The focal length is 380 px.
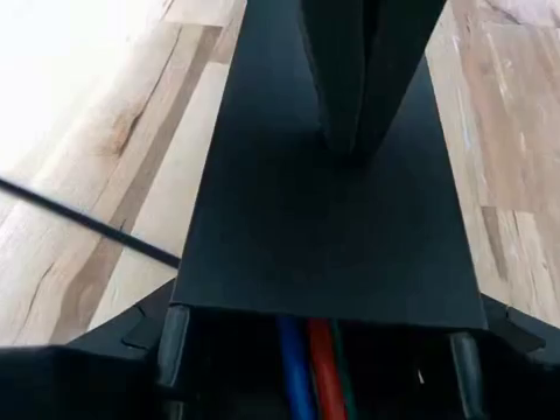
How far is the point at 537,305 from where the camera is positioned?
0.126 m

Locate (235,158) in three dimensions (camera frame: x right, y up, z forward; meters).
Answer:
(-0.011, 0.012, 0.091)

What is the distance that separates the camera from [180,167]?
0.546ft

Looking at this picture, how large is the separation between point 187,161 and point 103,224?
4.4 cm

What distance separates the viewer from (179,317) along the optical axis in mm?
68

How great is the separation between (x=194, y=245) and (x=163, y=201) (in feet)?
0.278

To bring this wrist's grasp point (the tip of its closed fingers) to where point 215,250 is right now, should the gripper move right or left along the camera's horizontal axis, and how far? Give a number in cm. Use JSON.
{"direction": "left", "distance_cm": 2.3}

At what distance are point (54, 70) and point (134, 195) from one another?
0.362ft

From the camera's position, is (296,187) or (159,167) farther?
(159,167)

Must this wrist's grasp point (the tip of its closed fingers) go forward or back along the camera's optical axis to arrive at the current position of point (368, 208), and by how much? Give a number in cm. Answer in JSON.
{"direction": "back", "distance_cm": 2.6}

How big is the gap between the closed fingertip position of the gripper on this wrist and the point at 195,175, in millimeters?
79

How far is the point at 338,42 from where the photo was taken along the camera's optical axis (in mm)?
75

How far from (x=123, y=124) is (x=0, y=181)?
57 mm

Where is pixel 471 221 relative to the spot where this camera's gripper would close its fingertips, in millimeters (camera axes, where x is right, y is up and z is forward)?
(65, 16, 38)

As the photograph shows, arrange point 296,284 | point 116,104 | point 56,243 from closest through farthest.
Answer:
point 296,284, point 56,243, point 116,104

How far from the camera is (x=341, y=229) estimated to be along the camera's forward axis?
8.0 centimetres

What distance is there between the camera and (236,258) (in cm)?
7.6

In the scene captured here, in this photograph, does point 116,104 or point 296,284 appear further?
point 116,104

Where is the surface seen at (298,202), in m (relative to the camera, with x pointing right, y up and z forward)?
(0.004, 0.002, 0.084)

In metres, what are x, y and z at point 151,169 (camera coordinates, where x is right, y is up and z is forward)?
(-0.057, 0.018, 0.166)

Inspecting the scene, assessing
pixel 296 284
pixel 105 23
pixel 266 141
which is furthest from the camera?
pixel 105 23

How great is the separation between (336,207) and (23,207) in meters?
0.136

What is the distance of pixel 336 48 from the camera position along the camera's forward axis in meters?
0.076

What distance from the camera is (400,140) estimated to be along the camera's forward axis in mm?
98

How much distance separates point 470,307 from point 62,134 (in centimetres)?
18.4

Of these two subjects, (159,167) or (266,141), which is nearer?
(266,141)

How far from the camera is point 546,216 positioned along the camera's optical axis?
0.149 m
